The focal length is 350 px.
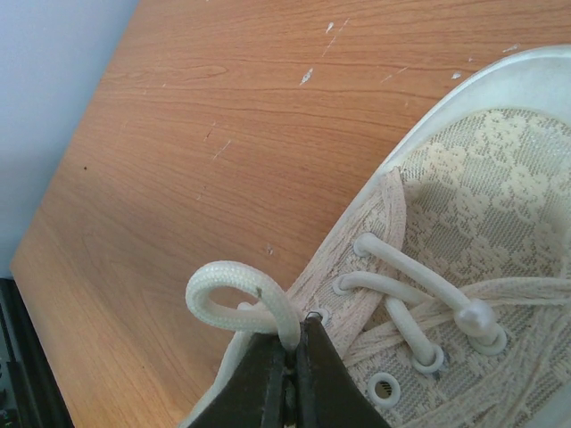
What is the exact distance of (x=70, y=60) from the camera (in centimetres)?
52.8

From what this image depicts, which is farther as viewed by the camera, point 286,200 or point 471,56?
point 286,200

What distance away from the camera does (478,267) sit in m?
0.110

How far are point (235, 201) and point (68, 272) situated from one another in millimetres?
258

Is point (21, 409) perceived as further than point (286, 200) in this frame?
Yes

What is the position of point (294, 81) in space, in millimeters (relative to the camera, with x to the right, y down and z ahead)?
(6, -93, 246)

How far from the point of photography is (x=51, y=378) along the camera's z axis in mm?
335

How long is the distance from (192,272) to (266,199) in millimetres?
78

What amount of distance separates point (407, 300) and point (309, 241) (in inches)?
3.71

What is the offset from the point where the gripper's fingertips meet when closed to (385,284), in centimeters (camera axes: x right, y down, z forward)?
(3.0, -1.2, 1.3)

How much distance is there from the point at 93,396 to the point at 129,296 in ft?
0.271

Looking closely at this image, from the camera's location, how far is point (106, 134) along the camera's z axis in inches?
17.27

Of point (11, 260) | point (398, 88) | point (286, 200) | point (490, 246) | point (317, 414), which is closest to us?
point (317, 414)

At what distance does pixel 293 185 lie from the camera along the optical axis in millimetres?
217

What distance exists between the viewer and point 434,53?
18.4 cm

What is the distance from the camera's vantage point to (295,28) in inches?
10.38

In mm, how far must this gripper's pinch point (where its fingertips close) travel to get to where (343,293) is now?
27

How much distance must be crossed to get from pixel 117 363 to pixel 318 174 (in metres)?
0.218

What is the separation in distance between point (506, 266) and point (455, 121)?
52mm

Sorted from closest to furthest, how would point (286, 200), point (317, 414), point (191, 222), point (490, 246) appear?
point (317, 414)
point (490, 246)
point (286, 200)
point (191, 222)

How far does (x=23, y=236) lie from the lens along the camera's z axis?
553 millimetres

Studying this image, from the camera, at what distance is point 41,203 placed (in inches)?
20.36

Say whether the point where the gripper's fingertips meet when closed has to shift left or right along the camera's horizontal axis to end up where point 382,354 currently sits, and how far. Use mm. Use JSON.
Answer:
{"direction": "right", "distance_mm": 27}

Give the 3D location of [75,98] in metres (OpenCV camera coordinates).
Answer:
(-0.332, -0.181, 0.546)

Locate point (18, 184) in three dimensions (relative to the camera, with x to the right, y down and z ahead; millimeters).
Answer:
(-410, -45, 529)

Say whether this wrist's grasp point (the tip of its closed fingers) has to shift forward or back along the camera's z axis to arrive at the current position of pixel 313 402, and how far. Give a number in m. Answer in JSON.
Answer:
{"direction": "back", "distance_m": 0.039}

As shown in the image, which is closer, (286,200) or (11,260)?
(286,200)
